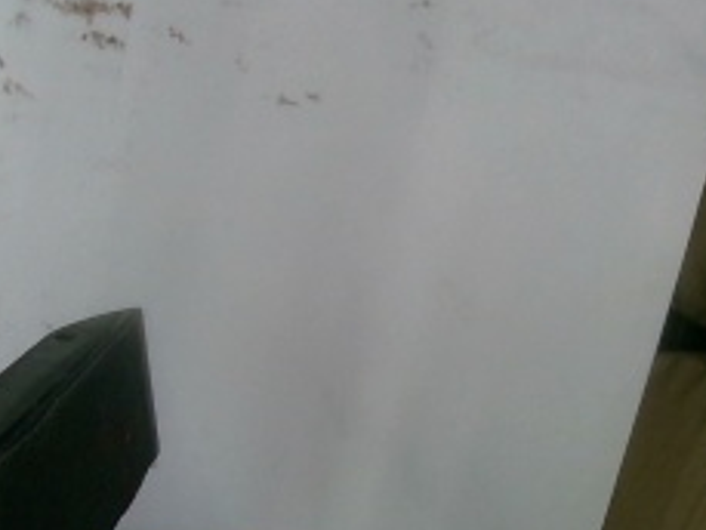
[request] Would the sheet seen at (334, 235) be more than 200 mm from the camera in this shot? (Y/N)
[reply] Y
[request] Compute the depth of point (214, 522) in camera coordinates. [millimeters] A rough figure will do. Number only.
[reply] 269
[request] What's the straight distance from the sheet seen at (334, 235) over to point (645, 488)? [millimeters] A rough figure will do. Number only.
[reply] 272
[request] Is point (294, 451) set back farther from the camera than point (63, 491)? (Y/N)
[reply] Y
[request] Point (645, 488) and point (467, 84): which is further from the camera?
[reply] point (645, 488)
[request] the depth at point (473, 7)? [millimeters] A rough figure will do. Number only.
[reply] 253
